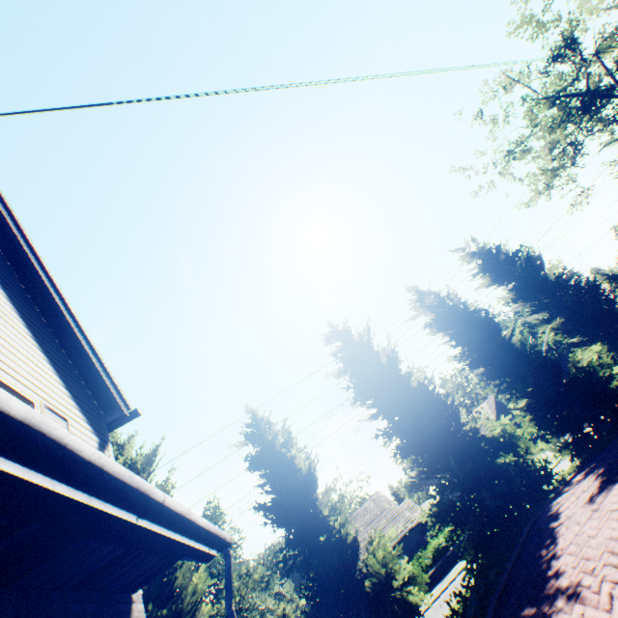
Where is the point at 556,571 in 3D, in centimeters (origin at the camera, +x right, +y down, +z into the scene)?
(370, 392, 462)

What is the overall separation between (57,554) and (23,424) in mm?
2260

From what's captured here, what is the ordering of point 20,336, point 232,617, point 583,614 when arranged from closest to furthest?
point 583,614 → point 232,617 → point 20,336

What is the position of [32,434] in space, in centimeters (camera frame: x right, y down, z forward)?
(-155, 70, 173)

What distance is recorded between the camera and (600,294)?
618 inches

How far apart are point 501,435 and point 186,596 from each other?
11245mm

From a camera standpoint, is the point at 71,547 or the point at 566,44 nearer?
the point at 71,547

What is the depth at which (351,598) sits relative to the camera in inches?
360

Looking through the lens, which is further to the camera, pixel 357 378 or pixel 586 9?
pixel 586 9

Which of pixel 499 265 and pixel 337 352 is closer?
pixel 337 352

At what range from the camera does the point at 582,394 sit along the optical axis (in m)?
11.8

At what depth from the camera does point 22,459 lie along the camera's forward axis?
5.79 feet

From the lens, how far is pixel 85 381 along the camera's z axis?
664 centimetres

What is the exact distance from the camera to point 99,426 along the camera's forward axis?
247 inches

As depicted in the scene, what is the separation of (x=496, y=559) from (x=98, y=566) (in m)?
8.12

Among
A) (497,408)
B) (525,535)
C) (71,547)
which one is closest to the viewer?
(71,547)

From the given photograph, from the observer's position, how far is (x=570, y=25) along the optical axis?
20.5 metres

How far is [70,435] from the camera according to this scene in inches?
78.3

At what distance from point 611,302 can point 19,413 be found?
21.7 meters

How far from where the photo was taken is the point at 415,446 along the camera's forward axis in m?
12.2

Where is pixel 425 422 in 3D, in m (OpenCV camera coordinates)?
(4.24, 4.14, 11.27)

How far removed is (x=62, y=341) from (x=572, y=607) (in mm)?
9145

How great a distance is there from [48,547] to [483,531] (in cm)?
1163
